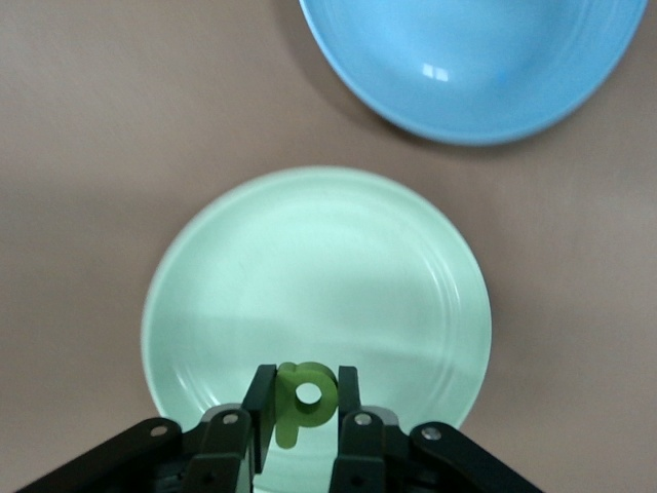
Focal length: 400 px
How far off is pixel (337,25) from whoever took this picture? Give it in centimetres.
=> 21.5 cm, roughly.
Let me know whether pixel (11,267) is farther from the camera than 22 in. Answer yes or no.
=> no
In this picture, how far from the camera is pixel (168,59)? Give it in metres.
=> 0.221 m, roughly.
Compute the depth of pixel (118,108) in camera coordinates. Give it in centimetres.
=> About 22.2 cm from the camera.
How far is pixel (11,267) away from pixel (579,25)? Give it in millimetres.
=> That's roughly 350 mm.
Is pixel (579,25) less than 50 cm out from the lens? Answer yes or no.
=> yes
